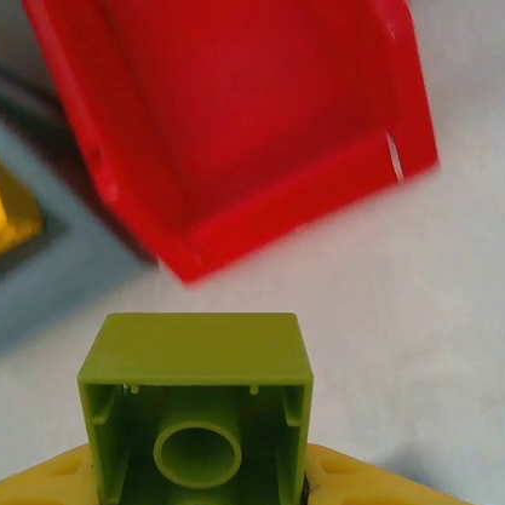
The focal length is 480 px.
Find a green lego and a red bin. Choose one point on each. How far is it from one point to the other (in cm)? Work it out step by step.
Green lego: at (195, 412), depth ≈ 6.9 cm
Red bin: at (237, 121), depth ≈ 24.1 cm
Difference in the image plane ≈ 10.6 cm
Depth difference = 24.1 − 6.9 = 17.2 cm
Straight-line distance = √(difference in the image plane² + depth difference²) = √(10.6² + 17.2²) = 20.2 cm
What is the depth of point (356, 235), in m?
0.228
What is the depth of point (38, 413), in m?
0.289
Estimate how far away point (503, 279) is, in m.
0.208
